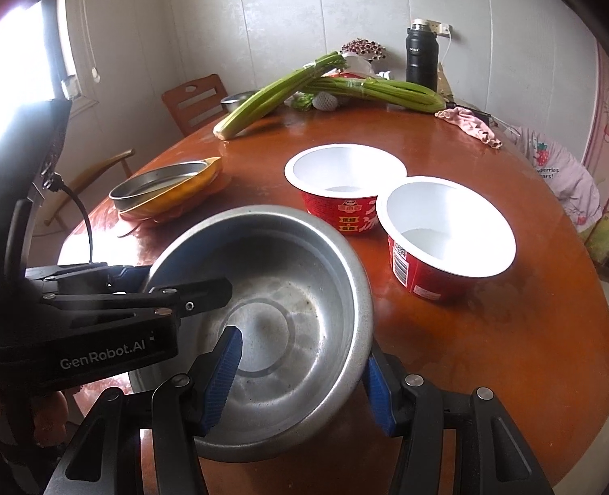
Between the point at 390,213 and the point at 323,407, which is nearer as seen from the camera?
the point at 323,407

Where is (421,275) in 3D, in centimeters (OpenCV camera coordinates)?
(7.5, 1.7, 14.6)

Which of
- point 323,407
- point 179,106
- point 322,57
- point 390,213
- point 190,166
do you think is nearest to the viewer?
point 323,407

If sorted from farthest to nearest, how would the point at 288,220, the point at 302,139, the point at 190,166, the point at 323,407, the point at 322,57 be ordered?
the point at 322,57
the point at 302,139
the point at 190,166
the point at 288,220
the point at 323,407

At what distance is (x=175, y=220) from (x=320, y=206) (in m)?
0.183

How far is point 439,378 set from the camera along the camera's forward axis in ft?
0.406

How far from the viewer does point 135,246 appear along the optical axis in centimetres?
24.8

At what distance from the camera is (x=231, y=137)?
0.468 metres

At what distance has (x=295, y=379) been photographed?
0.121 metres

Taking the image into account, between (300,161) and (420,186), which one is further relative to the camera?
(300,161)

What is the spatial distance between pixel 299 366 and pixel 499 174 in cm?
41.4

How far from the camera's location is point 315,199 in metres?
0.195

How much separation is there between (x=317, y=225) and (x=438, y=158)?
0.315m

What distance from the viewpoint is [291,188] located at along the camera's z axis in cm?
28.9

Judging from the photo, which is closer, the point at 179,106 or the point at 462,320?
the point at 462,320

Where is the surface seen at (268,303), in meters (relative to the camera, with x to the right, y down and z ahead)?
(-0.023, 0.035, 0.154)

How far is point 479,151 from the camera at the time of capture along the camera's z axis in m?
0.368

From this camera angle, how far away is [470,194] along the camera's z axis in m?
0.171

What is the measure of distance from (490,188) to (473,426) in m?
0.339

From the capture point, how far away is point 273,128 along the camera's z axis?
481 mm

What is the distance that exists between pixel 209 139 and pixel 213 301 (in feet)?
1.574

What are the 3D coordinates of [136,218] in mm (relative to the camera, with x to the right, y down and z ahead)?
(-177, -35, 220)

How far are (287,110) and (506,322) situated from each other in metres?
0.650
